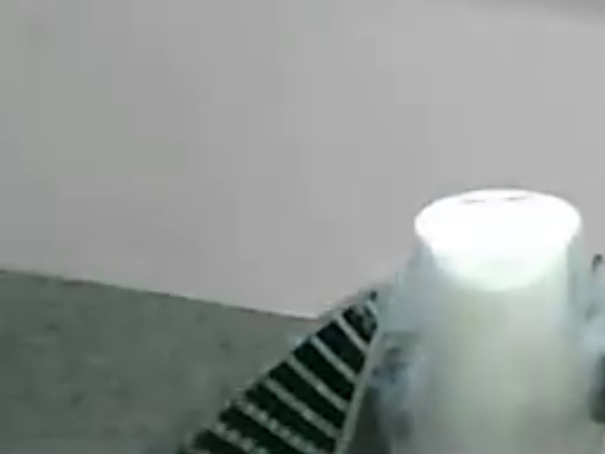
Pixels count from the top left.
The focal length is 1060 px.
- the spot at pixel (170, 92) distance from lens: 21.9 inches.
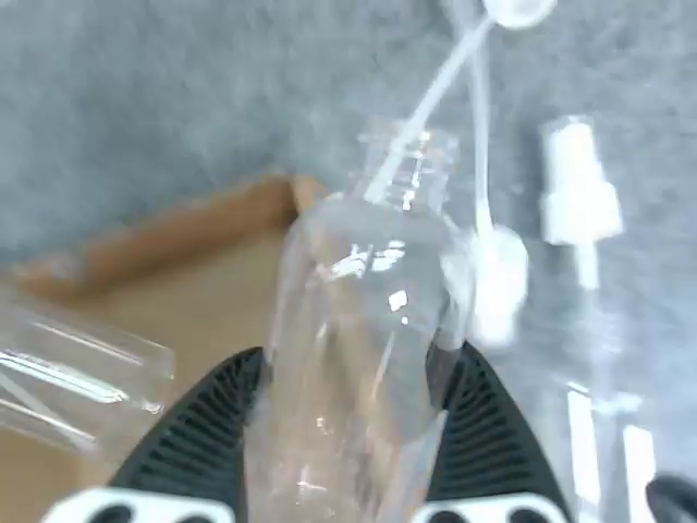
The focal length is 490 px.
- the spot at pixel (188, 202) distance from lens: 8.1 inches.
